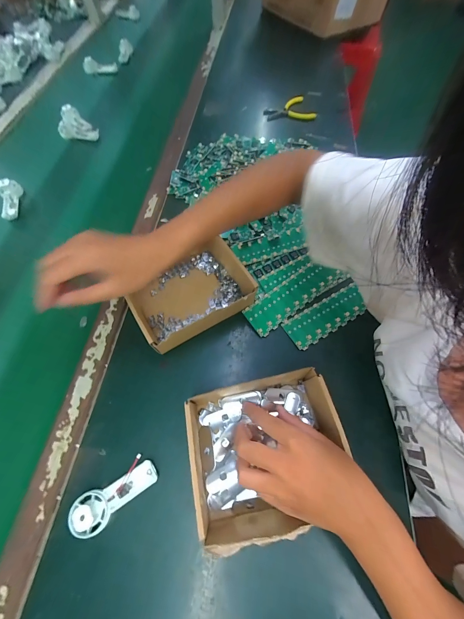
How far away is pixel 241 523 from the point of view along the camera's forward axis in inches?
10.52

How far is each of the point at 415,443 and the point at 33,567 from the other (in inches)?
17.06

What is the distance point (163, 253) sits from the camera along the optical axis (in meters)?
0.284

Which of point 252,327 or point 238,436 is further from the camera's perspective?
point 252,327

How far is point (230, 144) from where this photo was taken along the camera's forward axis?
564mm

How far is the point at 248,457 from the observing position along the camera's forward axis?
0.812 ft

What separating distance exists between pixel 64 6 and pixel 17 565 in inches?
57.76

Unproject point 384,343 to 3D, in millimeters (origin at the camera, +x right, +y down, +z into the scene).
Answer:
(192, 43, 317)

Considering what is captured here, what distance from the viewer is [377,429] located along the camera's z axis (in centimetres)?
37.7

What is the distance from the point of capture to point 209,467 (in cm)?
29.8

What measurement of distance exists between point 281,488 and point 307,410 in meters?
0.117

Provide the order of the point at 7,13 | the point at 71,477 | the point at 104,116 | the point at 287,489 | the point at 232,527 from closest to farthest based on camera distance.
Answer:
the point at 287,489, the point at 232,527, the point at 71,477, the point at 104,116, the point at 7,13

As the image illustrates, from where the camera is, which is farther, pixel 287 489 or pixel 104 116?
pixel 104 116

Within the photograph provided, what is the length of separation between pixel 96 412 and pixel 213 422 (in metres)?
0.156

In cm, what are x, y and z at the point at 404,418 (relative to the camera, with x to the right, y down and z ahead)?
(20.5, 12.9, 29.9)

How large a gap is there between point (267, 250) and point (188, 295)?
0.607ft

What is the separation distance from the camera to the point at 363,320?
397 millimetres

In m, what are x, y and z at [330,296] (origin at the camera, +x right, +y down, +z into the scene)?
(0.161, -0.022, 0.410)

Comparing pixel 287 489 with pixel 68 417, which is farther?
pixel 68 417

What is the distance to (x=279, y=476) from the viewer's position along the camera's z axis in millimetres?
236

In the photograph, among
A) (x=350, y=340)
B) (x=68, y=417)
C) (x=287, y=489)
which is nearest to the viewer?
(x=287, y=489)

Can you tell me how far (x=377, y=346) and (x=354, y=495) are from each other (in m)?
0.177

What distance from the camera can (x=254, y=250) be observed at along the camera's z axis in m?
0.442
